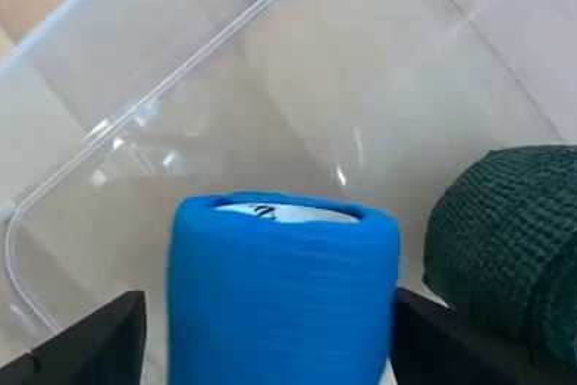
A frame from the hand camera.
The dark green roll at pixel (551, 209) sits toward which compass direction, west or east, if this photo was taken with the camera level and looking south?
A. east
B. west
B
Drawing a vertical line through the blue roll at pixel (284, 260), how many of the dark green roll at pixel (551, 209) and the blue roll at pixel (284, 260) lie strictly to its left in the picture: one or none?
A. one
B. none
B
